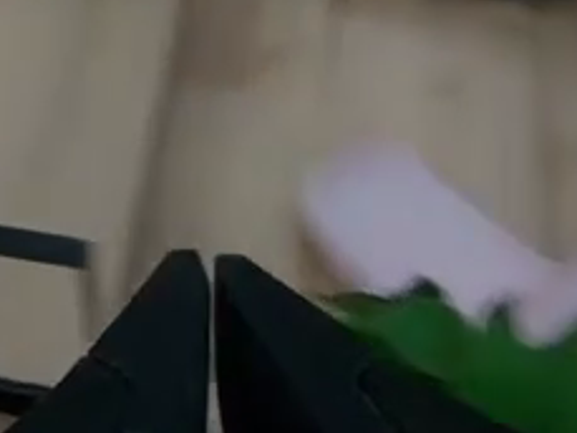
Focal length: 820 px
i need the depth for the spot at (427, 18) about 597 mm
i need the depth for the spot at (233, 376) about 95 mm
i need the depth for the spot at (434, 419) about 68 mm
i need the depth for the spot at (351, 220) about 466 mm
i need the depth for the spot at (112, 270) about 408 mm
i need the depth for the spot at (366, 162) about 495 mm
